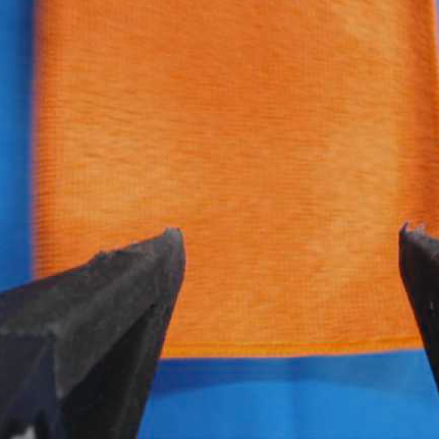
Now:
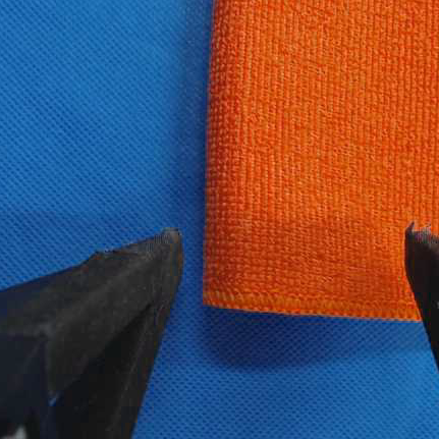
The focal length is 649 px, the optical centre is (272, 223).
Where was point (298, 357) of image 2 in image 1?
hidden
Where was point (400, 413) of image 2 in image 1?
[218, 431]
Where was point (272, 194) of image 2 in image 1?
hidden
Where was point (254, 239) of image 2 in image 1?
hidden
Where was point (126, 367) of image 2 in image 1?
on the gripper
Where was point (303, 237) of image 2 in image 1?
hidden
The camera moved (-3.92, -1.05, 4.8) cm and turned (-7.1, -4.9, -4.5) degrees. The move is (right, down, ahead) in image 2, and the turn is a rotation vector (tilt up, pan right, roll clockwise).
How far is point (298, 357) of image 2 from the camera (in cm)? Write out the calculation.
Same point in image 1: hidden, so can't triangulate
Depth by eye ≈ 17.7 cm
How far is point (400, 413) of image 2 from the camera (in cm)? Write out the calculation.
Same point in image 1: (218, 431)
Lens distortion: small
Without the rotation = (218, 431) rotated by (7.1, 4.9, 4.5) degrees = (262, 342)
Parallax in x = 262 - 400 = -138 px
Pixels from centre = 262 - 272 = -10 px
Depth = (focal length · move right - pixels from centre · move ahead) / parallax = (649 · (-3.92) - (-10) · 4.8) / (-138) = (-2544.08 - (-48)) / (-138) = -2496.08 / (-138) = 18.1 cm
